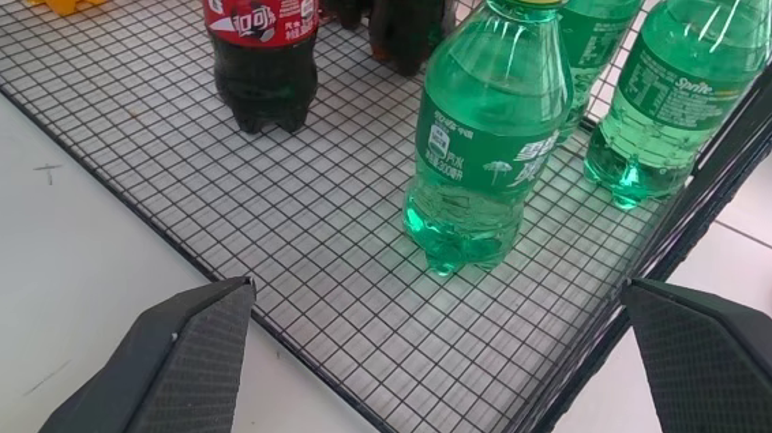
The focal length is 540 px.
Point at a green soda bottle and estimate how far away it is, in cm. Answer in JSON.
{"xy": [493, 115], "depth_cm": 21.0}
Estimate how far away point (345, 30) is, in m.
0.419
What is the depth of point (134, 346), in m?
0.070
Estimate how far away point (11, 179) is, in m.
0.299
